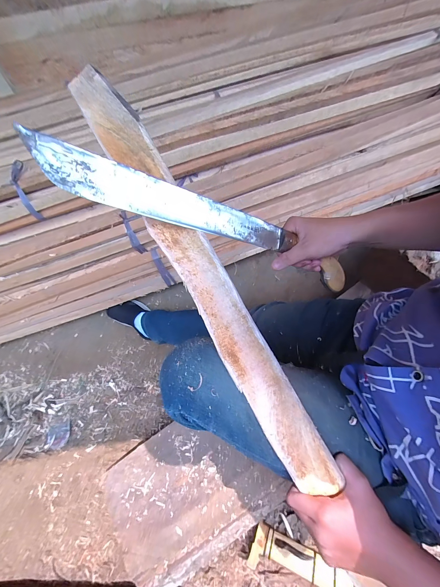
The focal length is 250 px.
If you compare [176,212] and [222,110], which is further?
[222,110]

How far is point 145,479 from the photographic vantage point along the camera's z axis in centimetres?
66.8

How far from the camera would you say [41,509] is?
75.3cm

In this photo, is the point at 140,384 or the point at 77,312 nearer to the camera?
the point at 77,312

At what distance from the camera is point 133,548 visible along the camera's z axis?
611 mm

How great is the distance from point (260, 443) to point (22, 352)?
104.7 centimetres

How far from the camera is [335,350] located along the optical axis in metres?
0.47

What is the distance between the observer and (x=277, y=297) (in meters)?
0.96

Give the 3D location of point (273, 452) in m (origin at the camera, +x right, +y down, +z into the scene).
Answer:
(0.068, 0.204, 0.316)

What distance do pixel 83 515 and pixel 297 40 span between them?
1520 mm

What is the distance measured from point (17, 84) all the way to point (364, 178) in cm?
116.7

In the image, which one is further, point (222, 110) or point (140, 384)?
point (140, 384)

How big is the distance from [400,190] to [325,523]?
36.38 inches

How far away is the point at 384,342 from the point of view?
1.091 ft

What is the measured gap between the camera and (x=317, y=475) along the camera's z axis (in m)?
0.31

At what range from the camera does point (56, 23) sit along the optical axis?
2.412 feet

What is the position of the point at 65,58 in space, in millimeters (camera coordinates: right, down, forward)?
(-510, -778, 811)

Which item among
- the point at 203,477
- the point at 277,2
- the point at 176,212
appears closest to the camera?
the point at 176,212

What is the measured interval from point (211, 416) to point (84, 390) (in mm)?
854

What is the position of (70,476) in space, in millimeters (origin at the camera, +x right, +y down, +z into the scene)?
(-488, 596, 799)

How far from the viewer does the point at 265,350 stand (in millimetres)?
306

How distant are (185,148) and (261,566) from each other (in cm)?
110.6

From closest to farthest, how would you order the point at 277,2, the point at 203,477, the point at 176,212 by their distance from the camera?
the point at 176,212, the point at 203,477, the point at 277,2
